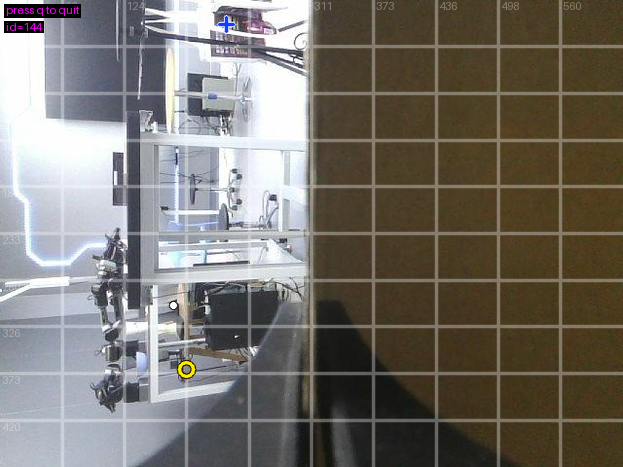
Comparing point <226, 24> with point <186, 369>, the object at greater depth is point <186, 369>.
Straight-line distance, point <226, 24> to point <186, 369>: 2.3 meters.
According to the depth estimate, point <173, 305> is 3.8 meters from the camera.
